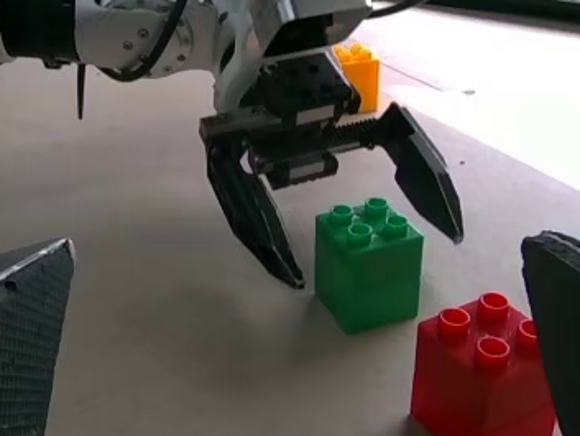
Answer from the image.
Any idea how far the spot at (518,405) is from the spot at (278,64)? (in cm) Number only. 16.3
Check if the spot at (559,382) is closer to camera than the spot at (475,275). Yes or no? Yes
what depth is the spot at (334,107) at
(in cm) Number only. 28.1
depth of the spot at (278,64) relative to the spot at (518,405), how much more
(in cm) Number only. 8.8
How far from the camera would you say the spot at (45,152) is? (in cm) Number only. 40.3
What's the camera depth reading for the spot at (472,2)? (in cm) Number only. 70.5
